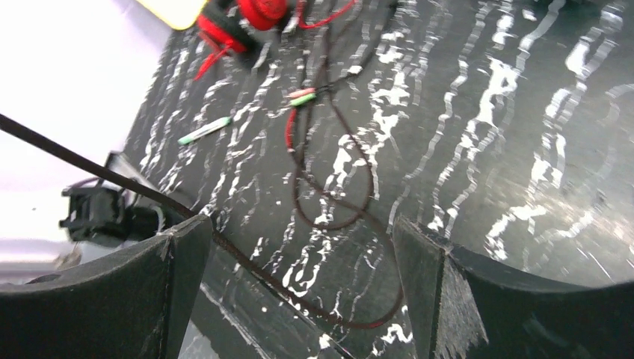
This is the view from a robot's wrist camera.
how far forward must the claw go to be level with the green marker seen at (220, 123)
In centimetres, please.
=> 34
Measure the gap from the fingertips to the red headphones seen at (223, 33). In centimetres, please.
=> 44
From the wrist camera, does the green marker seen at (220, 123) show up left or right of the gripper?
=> left
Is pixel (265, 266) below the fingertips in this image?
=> yes
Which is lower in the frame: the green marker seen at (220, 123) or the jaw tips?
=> the jaw tips
